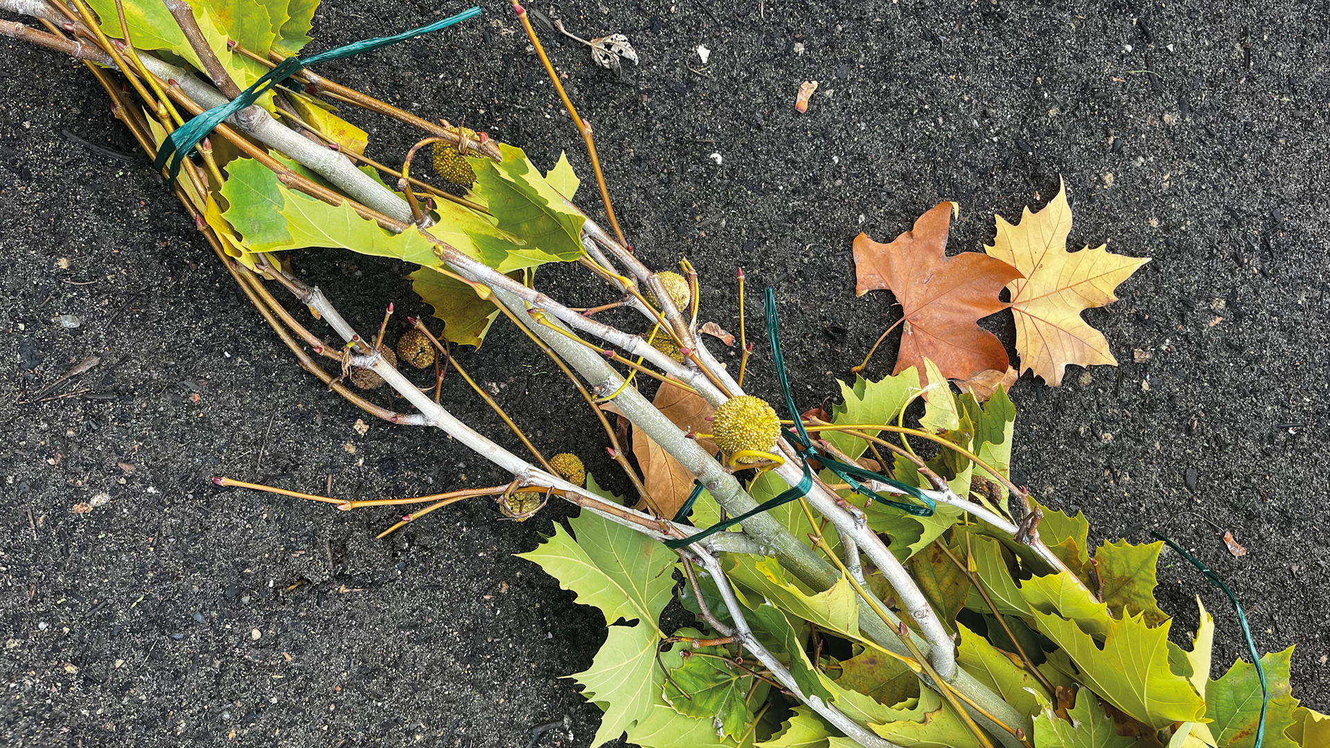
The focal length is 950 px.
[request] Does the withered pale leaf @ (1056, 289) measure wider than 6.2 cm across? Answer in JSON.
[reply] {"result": true}
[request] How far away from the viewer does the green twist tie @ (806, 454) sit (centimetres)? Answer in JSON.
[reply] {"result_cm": 37.8}
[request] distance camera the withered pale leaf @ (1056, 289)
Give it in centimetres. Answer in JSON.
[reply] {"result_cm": 52.2}
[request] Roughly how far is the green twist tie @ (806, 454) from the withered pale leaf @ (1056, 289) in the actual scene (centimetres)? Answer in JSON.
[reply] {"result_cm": 22.8}
